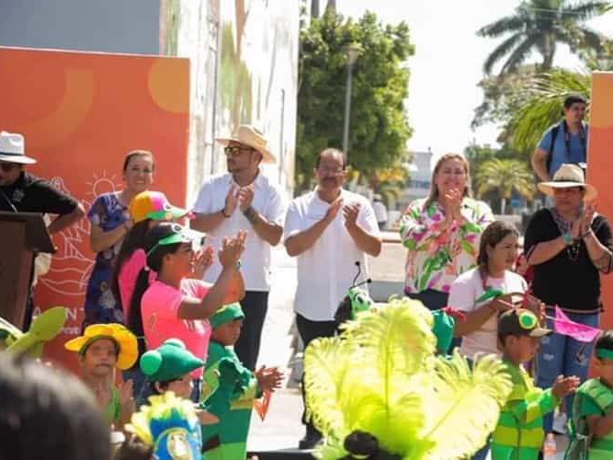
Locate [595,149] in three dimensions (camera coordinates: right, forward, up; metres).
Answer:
(1.87, 12.25, 0.52)

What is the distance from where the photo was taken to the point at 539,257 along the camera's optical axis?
1081cm

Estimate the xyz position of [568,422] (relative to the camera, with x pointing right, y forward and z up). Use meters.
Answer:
(1.19, 8.62, -0.88)

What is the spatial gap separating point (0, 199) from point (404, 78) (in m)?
51.3

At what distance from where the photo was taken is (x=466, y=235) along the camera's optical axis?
10398mm

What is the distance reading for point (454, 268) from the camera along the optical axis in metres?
10.4

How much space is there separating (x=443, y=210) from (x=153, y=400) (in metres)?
5.32

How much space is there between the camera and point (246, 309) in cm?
1073

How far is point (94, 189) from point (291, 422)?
1.95m

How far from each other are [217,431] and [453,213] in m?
2.94

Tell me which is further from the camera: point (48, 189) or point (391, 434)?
point (48, 189)

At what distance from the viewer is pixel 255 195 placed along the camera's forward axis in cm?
1098

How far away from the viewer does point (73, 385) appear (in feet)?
6.55

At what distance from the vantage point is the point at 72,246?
11.8 meters

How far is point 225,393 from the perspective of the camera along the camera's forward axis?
26.0 feet

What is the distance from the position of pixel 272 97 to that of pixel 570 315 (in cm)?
2094

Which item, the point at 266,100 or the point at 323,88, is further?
the point at 323,88

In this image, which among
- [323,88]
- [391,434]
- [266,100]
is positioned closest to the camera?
[391,434]

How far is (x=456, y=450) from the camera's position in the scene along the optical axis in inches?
170

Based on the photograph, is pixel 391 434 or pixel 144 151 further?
pixel 144 151

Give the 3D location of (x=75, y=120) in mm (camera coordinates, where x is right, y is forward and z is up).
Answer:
(-1462, 12018, 690)

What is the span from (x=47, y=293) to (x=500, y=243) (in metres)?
3.38

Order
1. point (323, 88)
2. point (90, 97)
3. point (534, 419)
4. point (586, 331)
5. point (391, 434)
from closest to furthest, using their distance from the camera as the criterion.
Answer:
point (391, 434) < point (534, 419) < point (586, 331) < point (90, 97) < point (323, 88)
